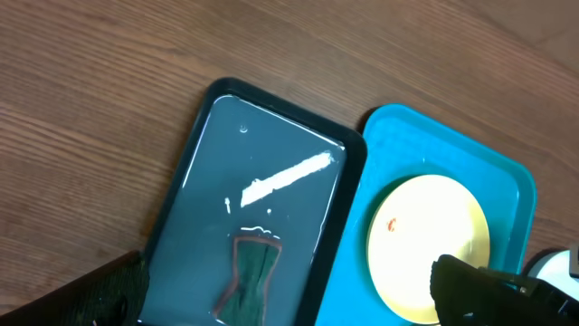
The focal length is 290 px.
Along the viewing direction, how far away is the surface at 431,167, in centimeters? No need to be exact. ~40 centimeters
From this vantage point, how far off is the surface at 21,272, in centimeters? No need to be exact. ~27 centimeters
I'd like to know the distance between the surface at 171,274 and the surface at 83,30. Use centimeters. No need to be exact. ~26 centimeters
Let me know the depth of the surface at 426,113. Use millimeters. ~407 millimeters
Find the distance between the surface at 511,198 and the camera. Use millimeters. ~439 millimeters
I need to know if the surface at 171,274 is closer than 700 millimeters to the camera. yes
